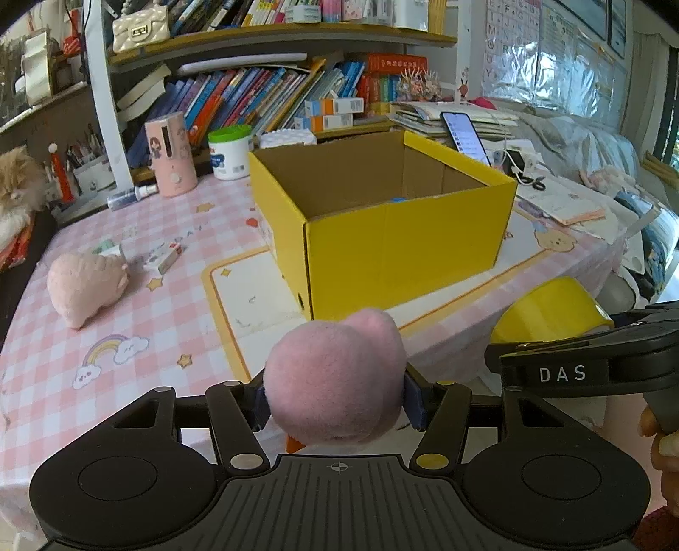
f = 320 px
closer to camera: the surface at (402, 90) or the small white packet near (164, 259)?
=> small white packet near (164, 259)
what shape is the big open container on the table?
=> rectangular, like a box
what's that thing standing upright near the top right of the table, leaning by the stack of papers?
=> it's a phone.
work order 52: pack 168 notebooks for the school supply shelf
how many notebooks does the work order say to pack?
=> 168 notebooks
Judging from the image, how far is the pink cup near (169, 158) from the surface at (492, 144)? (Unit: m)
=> 0.689
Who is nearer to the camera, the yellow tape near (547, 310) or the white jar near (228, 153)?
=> yellow tape
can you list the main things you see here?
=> yellow box, pink plush things, books, phone, jar, papers, black gripper
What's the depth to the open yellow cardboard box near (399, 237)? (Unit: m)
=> 0.257
